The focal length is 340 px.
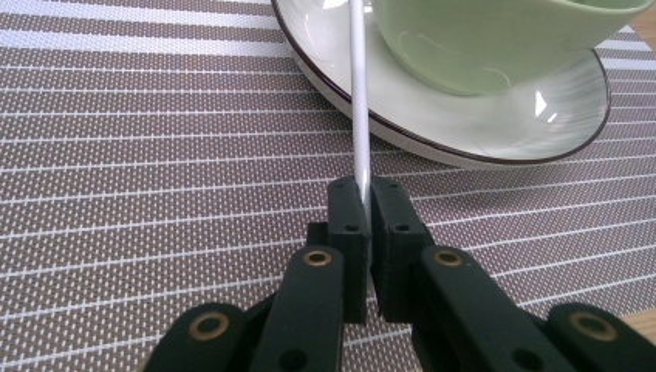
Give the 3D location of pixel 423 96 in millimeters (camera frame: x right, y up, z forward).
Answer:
(48, 46, 171)

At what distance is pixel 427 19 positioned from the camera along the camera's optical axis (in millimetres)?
133

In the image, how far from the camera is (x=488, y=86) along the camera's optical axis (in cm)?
15.6

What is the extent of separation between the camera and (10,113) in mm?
128

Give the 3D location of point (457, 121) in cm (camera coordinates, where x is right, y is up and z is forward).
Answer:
(6.5, 3.2, 16.9)

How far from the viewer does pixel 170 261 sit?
11.4 centimetres

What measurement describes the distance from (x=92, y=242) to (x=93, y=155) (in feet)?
0.116

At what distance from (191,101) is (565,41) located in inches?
5.99

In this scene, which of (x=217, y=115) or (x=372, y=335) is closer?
(x=372, y=335)

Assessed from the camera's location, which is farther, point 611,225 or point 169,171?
point 611,225

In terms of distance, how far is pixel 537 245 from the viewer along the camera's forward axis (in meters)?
0.150

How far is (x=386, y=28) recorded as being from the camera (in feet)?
0.512

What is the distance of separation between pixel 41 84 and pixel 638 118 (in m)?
0.332

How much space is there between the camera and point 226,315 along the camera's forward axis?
59 millimetres

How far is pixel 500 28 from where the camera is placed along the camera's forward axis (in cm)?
12.2

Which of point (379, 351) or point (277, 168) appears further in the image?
point (277, 168)

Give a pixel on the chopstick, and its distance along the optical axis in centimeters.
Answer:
(358, 93), 10.1 centimeters

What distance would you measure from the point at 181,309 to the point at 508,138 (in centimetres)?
16.2
